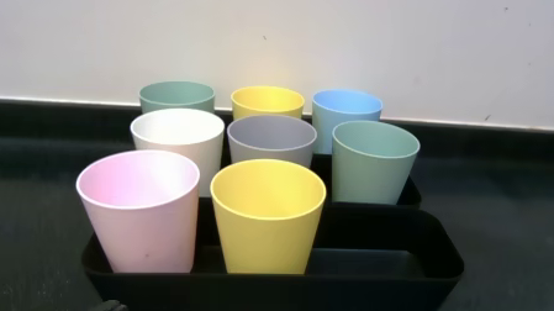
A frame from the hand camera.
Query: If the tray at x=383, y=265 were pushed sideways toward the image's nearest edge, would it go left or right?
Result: Right.
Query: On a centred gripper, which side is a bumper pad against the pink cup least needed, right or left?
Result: Right.
